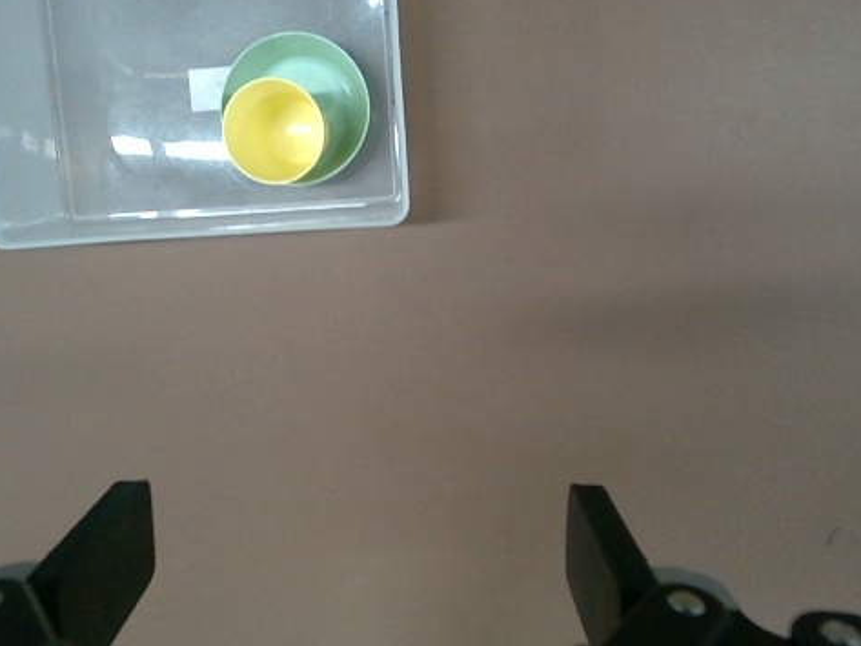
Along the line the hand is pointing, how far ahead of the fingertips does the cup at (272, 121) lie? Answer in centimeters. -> around 39 cm
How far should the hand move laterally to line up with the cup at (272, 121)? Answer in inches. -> 4 in to the left
